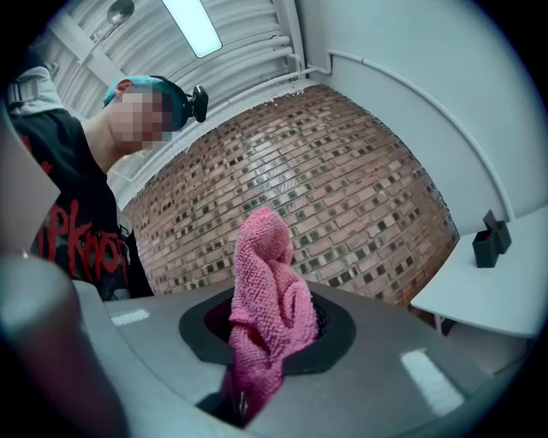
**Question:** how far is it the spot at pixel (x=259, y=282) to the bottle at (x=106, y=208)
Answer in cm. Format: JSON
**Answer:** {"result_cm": null}

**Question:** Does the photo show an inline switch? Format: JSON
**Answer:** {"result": false}

